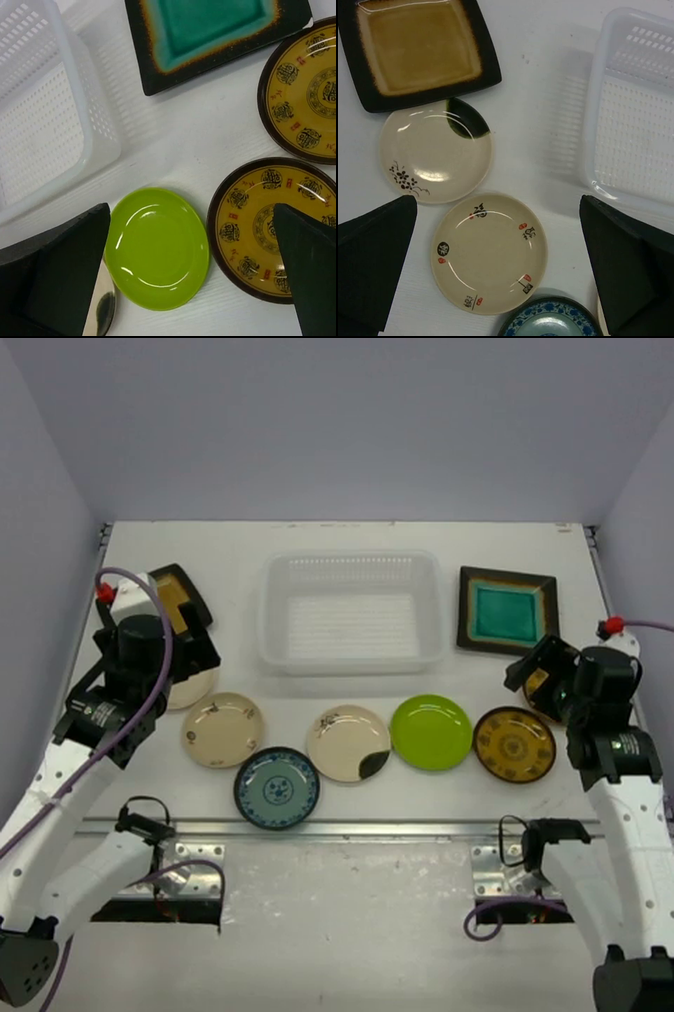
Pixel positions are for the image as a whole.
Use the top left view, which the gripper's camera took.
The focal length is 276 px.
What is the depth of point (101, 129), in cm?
32.4
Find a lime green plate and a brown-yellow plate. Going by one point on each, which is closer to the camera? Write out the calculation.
Lime green plate: pixel (156, 248), depth ≈ 35.1 cm
Brown-yellow plate: pixel (249, 227), depth ≈ 30.8 cm
Comparison: 30.8 < 35.1
Answer: brown-yellow plate
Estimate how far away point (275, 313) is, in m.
0.294
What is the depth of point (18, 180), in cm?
46.3
